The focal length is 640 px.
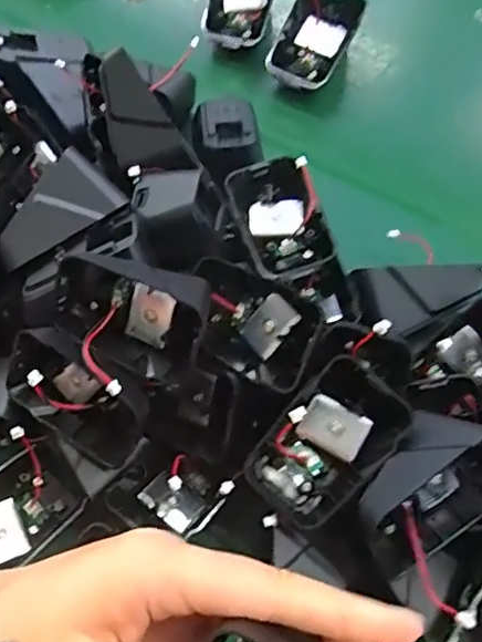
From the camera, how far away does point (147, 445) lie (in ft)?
1.027

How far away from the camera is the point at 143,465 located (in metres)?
0.313

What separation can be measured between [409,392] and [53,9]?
1.237ft

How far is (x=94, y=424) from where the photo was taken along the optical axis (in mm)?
295

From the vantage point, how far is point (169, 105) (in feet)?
1.231

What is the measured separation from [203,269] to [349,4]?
0.770 ft

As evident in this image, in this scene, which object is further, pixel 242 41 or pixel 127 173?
pixel 242 41

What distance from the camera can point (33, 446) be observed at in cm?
32.0

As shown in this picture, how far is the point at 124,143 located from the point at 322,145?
0.504 feet

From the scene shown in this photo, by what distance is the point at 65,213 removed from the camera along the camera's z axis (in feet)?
1.007

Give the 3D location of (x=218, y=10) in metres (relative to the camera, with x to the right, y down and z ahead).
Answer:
(-0.015, -0.209, 0.428)

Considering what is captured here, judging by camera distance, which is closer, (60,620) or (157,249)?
(60,620)

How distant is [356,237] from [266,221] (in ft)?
0.316

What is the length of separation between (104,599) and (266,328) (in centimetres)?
14.1

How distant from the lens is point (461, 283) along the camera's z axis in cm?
32.8

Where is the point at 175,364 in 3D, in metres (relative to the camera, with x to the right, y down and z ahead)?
(-0.029, 0.019, 0.284)

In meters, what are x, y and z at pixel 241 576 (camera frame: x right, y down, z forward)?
(0.000, 0.078, 0.197)

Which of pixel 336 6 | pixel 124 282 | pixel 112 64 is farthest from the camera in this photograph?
pixel 336 6

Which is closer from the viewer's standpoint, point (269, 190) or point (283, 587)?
point (283, 587)

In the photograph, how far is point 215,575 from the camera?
196mm

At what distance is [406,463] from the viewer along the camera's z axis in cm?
26.4

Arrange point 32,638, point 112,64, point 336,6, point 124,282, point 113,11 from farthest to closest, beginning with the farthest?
point 113,11
point 336,6
point 112,64
point 124,282
point 32,638

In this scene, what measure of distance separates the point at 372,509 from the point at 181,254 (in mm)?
152
